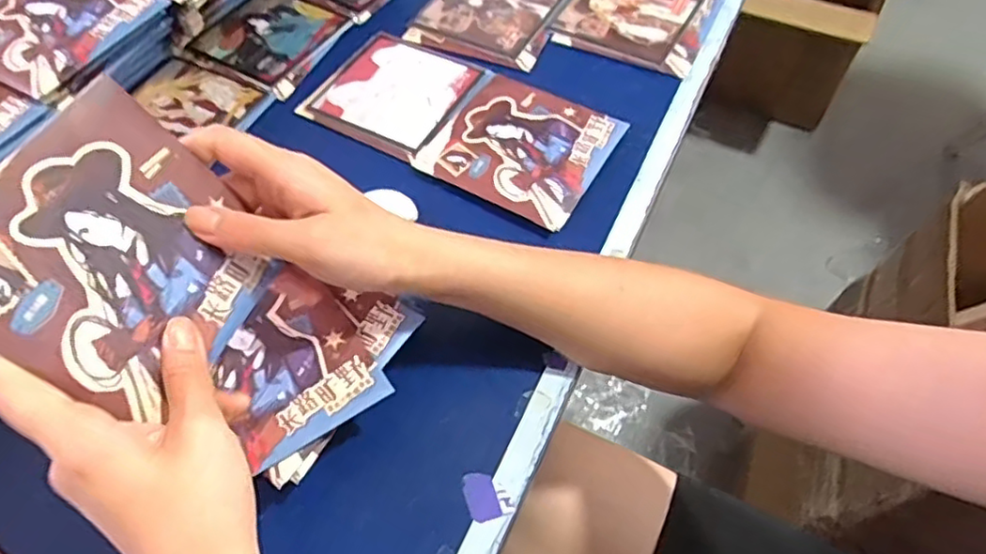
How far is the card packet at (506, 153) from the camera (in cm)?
47.8
